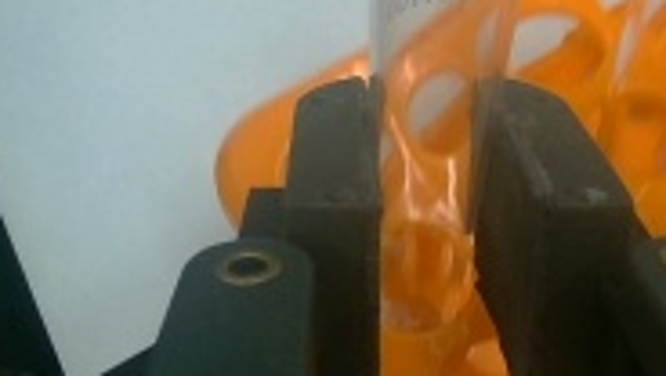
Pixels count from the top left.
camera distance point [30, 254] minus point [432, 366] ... 3 inches
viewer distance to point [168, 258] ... 7 inches
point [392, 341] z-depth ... 4 inches
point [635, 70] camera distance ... 5 inches
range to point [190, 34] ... 8 inches
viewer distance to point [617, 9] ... 6 inches
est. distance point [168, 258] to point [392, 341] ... 4 inches
